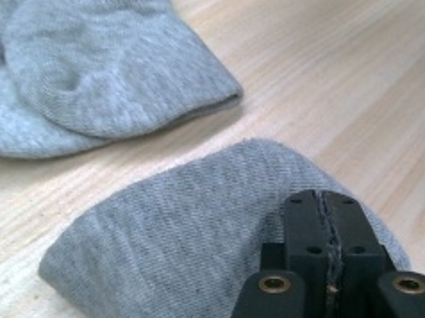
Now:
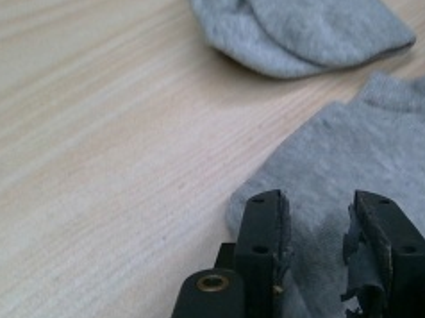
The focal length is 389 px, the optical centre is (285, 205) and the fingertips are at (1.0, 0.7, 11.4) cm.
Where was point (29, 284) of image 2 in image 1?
out of view
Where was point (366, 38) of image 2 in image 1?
[161, 97]
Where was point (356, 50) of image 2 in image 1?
[146, 115]
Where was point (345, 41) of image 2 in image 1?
[135, 102]
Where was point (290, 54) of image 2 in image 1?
[53, 124]
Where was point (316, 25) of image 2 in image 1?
[102, 80]
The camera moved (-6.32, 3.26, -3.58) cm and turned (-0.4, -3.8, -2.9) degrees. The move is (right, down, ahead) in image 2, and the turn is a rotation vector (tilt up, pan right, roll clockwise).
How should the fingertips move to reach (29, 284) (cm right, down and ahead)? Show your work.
Same point in image 1: out of view, so can't triangulate
Estimated depth: about 11.2 cm
Right of the camera = (x - centre x) * depth / focal length = (29 - 285) * 11.2 / 389 = -7.4 cm
Down from the camera = (y - centre y) * depth / focal length = (284 - 205) * 11.2 / 389 = 2.3 cm
From the fingertips = (right, down, depth) - fingertips = (-7.4, 2.3, 11.2) - (1.0, 0.7, 11.4) = (-8.4, 1.6, -0.2) cm
Is that point where the fingertips would close? no
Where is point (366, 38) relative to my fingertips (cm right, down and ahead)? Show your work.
Same point in image 1: (161, 97)
Lens distortion: small
Corrected for the turn = (161, 97) rotated by (0.4, 3.8, 2.9) degrees = (194, 91)
Parallax in x = 194 - 366 = -172 px
Pixels from centre = 194 - 285 = -91 px
Depth = (focal length * move right - pixels from centre * move ahead) / parallax = (389 * (-6.32) - (-91) * (-3.58)) / (-172) = (-2458.48 - 325.78) / (-172) = -2784.26 / (-172) = 16.2 cm
Right of the camera = (x - centre x) * depth / focal length = (366 - 285) * 16.2 / 389 = 3.4 cm
Down from the camera = (y - centre y) * depth / focal length = (38 - 205) * 16.2 / 389 = -7.0 cm
From the fingertips = (right, down, depth) - fingertips = (3.4, -7.0, 16.2) - (1.0, 0.7, 11.4) = (2.4, -7.7, 4.8) cm
Is that point where the fingertips would close? no
